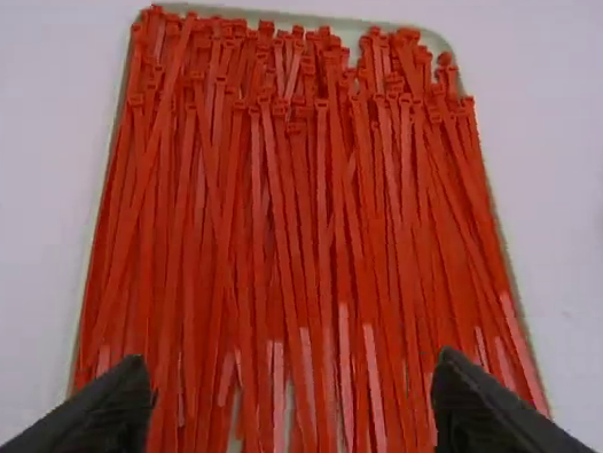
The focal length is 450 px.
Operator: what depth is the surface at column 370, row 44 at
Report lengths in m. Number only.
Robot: 0.366
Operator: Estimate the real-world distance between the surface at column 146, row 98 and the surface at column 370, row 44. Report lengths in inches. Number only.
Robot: 7.4
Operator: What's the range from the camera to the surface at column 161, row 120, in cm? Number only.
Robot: 29.3
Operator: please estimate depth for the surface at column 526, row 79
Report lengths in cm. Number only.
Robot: 39.2
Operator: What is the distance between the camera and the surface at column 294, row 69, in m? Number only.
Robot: 0.334
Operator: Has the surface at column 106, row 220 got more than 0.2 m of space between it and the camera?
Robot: Yes
